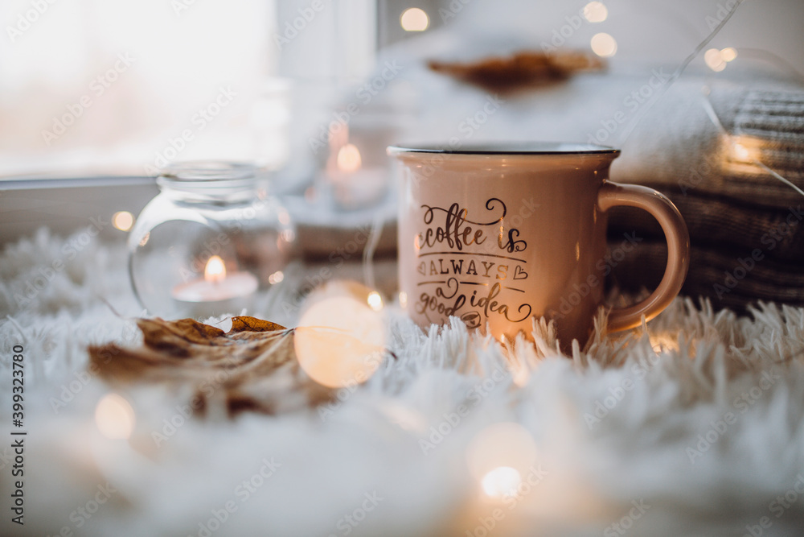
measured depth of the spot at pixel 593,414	19.3 cm
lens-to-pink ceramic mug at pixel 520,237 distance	22.8 cm
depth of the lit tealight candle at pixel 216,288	28.9 cm
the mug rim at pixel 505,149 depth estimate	27.1 cm
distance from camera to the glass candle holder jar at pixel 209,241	29.3 cm
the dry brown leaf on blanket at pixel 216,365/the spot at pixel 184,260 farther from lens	The spot at pixel 184,260
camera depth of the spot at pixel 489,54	37.1 cm
